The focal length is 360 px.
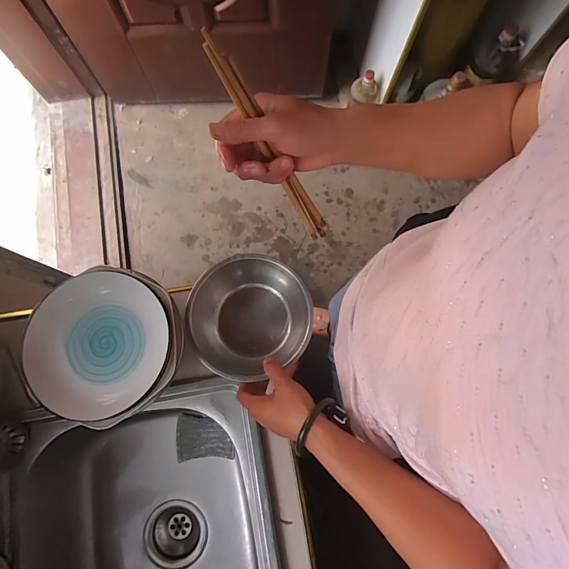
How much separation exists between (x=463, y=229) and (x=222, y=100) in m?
1.660

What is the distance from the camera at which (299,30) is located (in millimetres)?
1361

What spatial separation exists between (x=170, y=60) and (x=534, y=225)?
160.1cm

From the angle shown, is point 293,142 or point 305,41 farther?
point 305,41

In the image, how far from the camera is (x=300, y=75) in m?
1.571

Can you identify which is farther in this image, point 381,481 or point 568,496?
point 381,481

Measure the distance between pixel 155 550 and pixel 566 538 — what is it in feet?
2.319

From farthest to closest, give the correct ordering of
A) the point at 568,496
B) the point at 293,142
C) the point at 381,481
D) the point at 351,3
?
1. the point at 351,3
2. the point at 381,481
3. the point at 293,142
4. the point at 568,496

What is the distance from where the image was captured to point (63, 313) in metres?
0.460

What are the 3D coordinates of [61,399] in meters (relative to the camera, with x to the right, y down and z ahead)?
(-0.267, 0.137, 0.429)

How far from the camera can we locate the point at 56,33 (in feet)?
4.441

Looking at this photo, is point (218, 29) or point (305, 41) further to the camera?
point (305, 41)

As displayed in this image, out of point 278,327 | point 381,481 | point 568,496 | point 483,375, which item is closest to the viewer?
point 568,496

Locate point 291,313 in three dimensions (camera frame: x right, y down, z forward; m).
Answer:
(0.011, 0.044, 0.552)

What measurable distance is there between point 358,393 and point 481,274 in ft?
0.827

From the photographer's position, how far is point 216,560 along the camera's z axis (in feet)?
2.113

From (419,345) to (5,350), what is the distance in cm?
59.9

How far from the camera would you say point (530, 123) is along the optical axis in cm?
35.3

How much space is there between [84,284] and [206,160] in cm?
125.2

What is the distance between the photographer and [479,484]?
0.626 feet

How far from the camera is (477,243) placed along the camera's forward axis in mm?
210

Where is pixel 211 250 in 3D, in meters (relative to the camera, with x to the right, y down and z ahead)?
(-0.315, -0.145, 1.556)

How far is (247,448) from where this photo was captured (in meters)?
0.518
